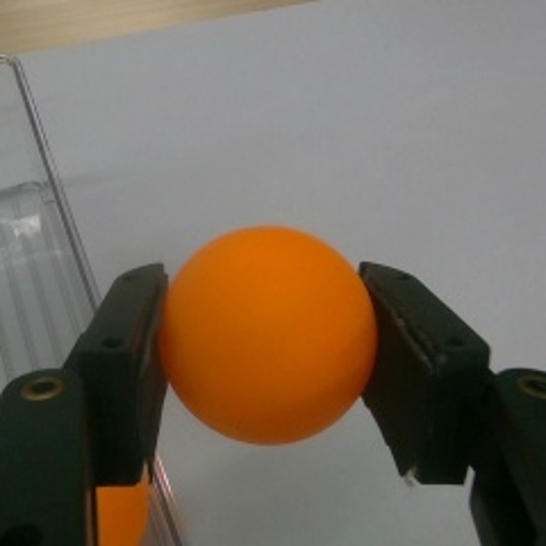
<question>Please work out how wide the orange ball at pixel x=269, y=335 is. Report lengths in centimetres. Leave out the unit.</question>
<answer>3.4</answer>
